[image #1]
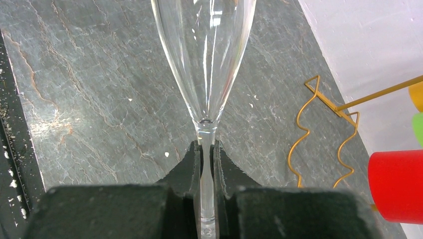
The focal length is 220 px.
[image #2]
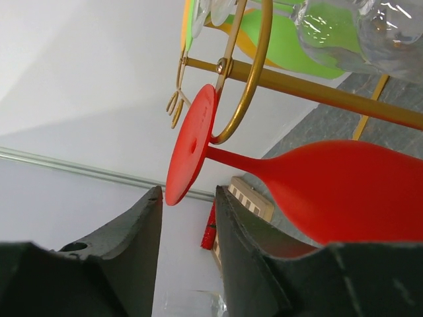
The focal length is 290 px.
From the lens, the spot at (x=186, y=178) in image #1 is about 82 millimeters away.
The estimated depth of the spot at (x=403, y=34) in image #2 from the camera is 171 millimeters.
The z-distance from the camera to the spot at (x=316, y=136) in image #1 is 510 millimeters.
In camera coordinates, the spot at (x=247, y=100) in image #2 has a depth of 118 millimeters.
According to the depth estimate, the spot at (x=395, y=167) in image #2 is 180 millimeters from the camera.
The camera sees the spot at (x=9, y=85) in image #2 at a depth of 674 millimeters.
